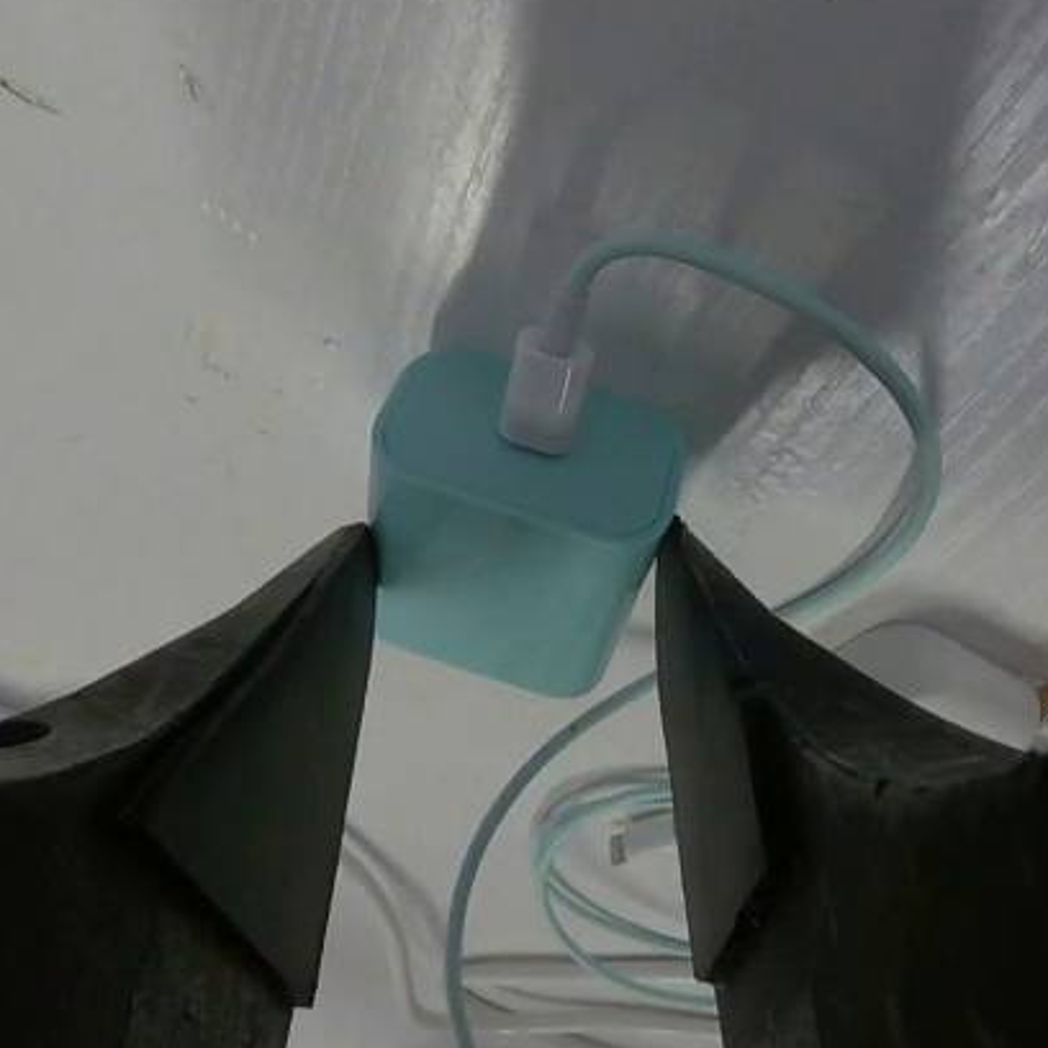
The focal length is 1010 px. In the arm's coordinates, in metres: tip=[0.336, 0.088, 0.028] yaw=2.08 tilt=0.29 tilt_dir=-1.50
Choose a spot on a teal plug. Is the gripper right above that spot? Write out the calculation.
Teal plug: pixel (515, 548)
Spot straight below the gripper: (513, 554)
Error right in the picture ≈ 0.004 m
Error up in the picture ≈ 0.014 m
Picture right, in the arm's axes = (cos(yaw), sin(yaw)) = (cos(2.08), sin(2.08)) = (-0.487, 0.873)
Picture up, in the arm's axes = (-sin(yaw), cos(yaw)) = (-0.873, -0.487)
Move = error right × picture right + error up × picture up = 0.004 × (-0.487, 0.873) + 0.014 × (-0.873, -0.487) = (-0.014, -0.003) m
Goal = tip + move = (0.336, 0.088) + (-0.014, -0.003) = (0.322, 0.085) m
Length of the move = √((-0.014)² + (-0.003)²) = 0.014 m
Lined up (within 0.02 m)? 0.014 < 0.02, so yes
